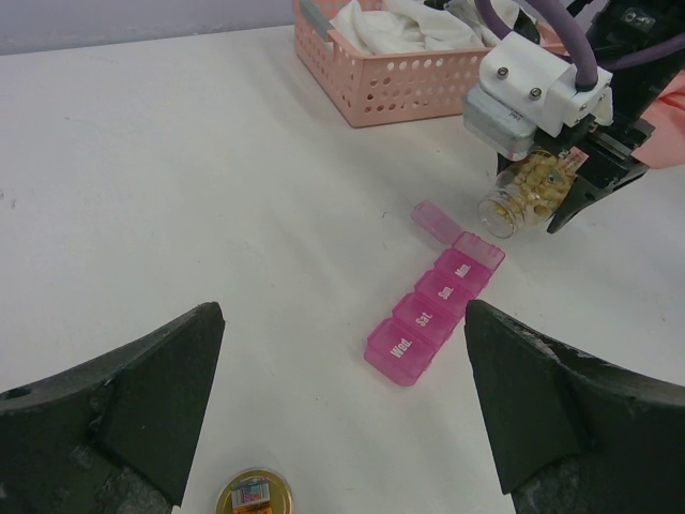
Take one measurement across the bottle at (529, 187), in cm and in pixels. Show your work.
True size ≈ 4.8 cm
Edges: (504, 170), (558, 207)
Size in the image = √((558 - 504)² + (207 - 170)²) = 65 px
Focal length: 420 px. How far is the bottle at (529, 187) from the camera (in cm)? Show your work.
Depth = focal length × true size / size in the image = 420 × 4.8 / 65 = 31.0 cm
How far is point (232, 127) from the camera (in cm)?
42.7
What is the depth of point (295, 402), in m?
0.25
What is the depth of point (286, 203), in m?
0.36
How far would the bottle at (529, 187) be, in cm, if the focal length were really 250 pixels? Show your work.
Depth = focal length × true size / size in the image = 250 × 4.8 / 65 = 18.5 cm
